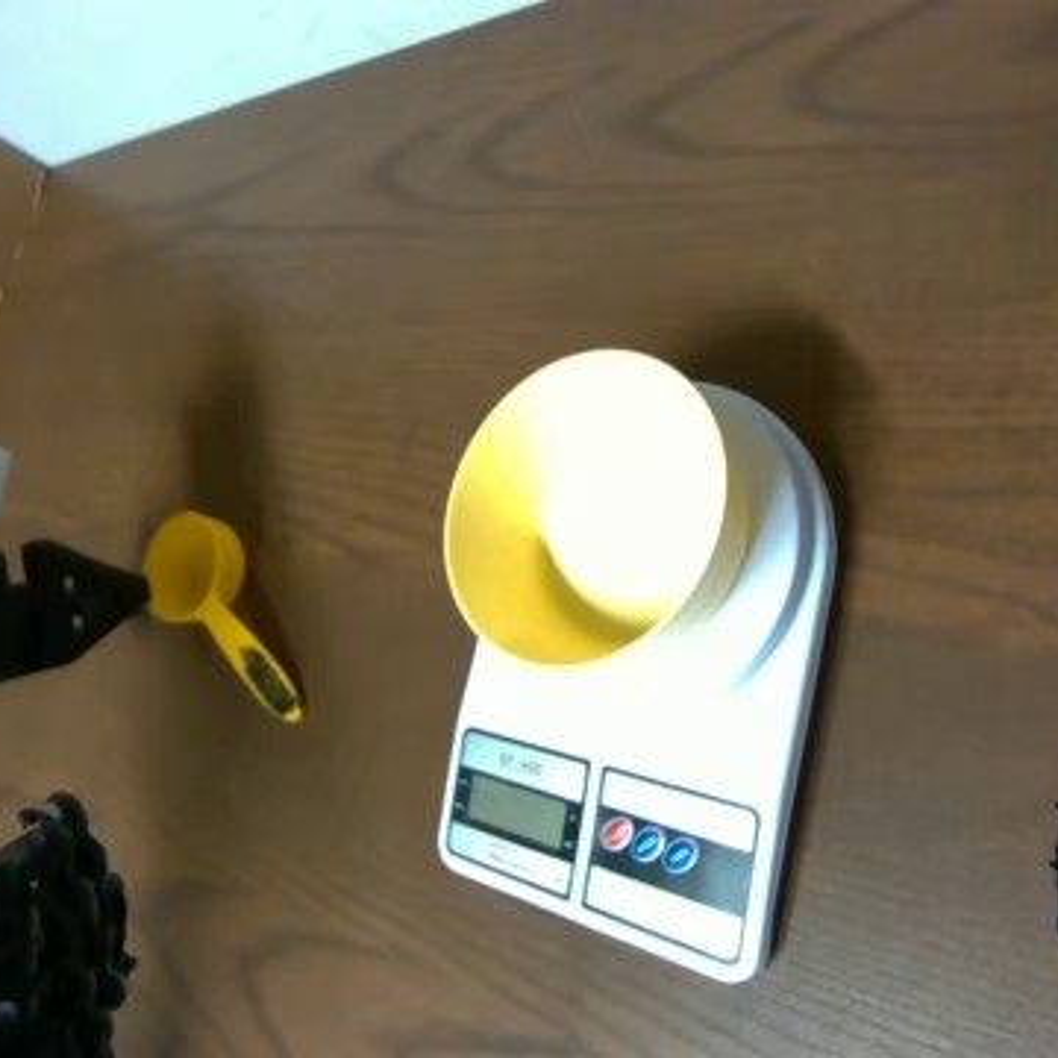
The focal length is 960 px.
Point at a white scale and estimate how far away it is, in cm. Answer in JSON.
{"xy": [627, 759], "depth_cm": 37.0}
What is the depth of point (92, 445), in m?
0.730
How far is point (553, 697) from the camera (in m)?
0.393
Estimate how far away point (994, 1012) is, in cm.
29.8
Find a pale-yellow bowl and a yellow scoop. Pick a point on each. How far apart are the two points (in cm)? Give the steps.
Pale-yellow bowl: pixel (595, 518), depth ≈ 38.7 cm
Yellow scoop: pixel (195, 553), depth ≈ 56.3 cm
Offset across the image ≈ 23.0 cm
Depth offset = 56.3 - 38.7 = 17.6 cm
Straight-line distance = sqrt(offset across the image^2 + depth offset^2) = sqrt(23.0^2 + 17.6^2) = 29.0 cm
